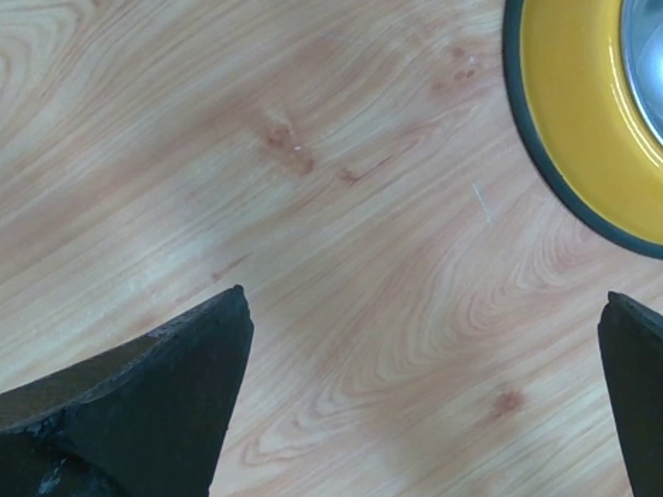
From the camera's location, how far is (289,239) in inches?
11.50

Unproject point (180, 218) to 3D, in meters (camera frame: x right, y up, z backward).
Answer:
(-0.067, 0.014, -0.289)

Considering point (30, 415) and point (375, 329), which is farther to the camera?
point (375, 329)

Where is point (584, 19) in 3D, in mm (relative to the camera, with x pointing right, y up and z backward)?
(106, 97, -242)

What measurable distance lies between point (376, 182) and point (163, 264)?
0.341 ft

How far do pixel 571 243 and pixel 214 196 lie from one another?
17.5 cm

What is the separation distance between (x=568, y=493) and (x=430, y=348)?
4.54 inches

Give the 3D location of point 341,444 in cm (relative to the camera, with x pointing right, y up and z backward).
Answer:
(0.6, -9.7, -30.8)

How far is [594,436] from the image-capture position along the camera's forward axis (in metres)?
0.312

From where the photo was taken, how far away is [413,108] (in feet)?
0.933

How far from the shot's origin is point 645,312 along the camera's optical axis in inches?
4.70

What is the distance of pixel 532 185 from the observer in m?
0.291

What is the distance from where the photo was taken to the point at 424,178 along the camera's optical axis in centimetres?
28.9

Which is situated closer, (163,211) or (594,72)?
(594,72)

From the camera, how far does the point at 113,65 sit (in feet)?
0.914

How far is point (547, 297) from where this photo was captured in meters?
0.300

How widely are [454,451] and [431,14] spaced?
21.7 centimetres

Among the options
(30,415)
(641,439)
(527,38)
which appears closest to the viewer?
(30,415)

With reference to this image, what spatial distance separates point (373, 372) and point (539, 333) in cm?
8.6

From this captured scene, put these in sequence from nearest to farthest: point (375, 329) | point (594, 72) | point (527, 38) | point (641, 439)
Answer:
point (641, 439), point (594, 72), point (527, 38), point (375, 329)

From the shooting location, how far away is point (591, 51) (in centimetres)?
24.3

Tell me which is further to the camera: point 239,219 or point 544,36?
point 239,219

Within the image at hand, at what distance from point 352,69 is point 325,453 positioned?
0.186 meters
